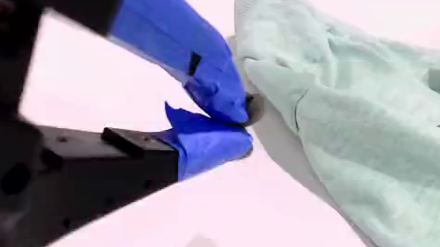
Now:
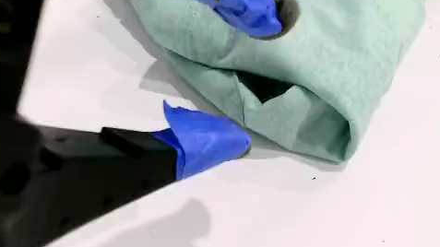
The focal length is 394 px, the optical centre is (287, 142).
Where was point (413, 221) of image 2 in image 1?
out of view
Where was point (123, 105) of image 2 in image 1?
[279, 192]
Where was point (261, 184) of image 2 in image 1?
out of view
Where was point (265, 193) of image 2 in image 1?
out of view
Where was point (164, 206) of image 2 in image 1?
out of view
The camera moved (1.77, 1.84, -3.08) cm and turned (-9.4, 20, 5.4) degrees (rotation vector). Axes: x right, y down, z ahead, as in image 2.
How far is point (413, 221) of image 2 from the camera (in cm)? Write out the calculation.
In image 1: out of view, so can't triangulate
Depth ~ 16.7 cm
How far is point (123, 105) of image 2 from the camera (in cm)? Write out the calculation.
In image 1: (279, 192)
Lens distortion: too large to triangulate
Depth ~ 18.6 cm
